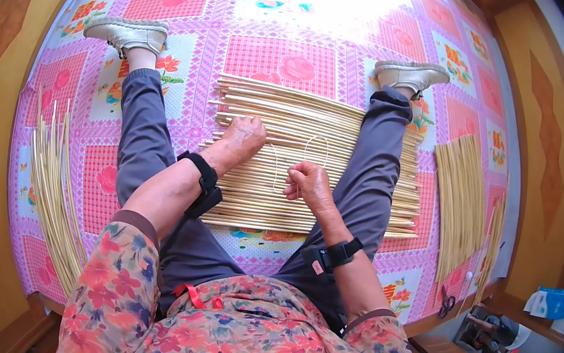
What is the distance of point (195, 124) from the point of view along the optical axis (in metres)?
0.482

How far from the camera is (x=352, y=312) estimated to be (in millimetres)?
303

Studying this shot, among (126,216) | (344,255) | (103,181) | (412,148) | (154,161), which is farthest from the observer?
(412,148)

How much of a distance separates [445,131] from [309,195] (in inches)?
24.76

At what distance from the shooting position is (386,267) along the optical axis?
0.560 meters

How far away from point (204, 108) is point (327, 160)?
320 mm

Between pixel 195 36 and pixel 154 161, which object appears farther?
pixel 195 36

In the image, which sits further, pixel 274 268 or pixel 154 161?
pixel 274 268

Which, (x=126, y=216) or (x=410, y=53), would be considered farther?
(x=410, y=53)

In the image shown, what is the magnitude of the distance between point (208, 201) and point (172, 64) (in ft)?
1.263

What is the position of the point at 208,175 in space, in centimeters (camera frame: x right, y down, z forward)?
(-11.0, -0.2, 31.6)

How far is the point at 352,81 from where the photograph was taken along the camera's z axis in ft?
1.796

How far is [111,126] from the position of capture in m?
0.445

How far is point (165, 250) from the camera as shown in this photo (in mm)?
358

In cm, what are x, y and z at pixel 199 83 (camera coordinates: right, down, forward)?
(-19.9, -22.8, 47.9)

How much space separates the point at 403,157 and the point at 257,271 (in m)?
0.510

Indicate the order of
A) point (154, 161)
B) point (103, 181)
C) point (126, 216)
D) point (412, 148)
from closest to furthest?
point (126, 216) → point (154, 161) → point (103, 181) → point (412, 148)

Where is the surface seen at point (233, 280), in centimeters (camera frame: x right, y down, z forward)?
(-8.9, 19.3, 37.2)

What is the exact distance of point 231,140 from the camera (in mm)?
391

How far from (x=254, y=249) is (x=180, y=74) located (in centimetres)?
47.0

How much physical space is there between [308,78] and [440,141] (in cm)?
50.3

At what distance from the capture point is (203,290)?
349mm

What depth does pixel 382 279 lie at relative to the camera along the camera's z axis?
56.4cm
